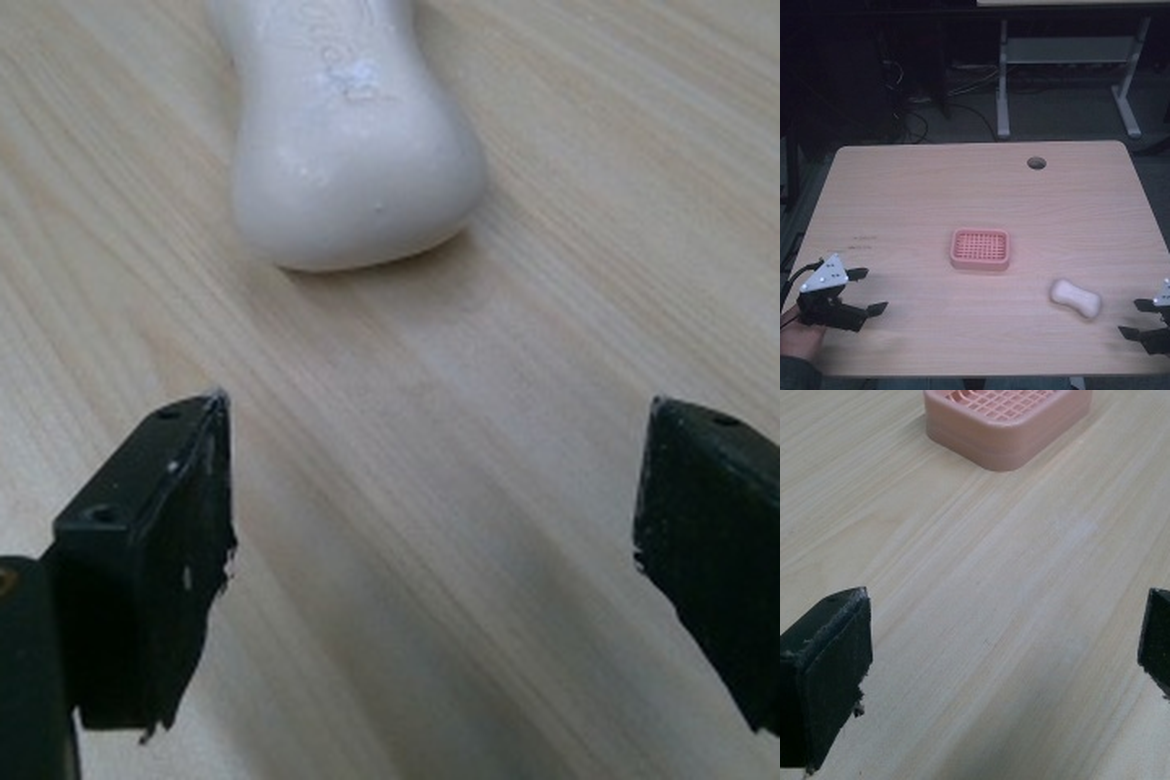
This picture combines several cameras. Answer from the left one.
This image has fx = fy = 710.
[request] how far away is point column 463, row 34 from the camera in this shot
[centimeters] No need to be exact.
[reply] 18
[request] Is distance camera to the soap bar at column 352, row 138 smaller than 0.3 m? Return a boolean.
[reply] true
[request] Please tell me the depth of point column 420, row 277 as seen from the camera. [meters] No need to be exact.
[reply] 0.15
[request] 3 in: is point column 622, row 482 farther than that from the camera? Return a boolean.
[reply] true
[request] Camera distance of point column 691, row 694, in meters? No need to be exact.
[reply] 0.12
